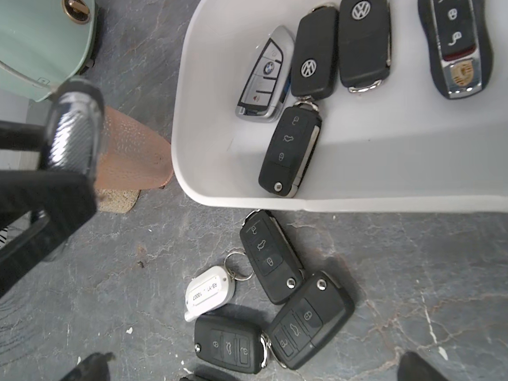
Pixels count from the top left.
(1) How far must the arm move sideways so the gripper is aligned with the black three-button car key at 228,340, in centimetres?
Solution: 2.1 centimetres left
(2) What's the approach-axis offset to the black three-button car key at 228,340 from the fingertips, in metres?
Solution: Approx. 0.093 metres
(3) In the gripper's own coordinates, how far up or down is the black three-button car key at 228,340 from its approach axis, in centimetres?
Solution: 11.0 centimetres down
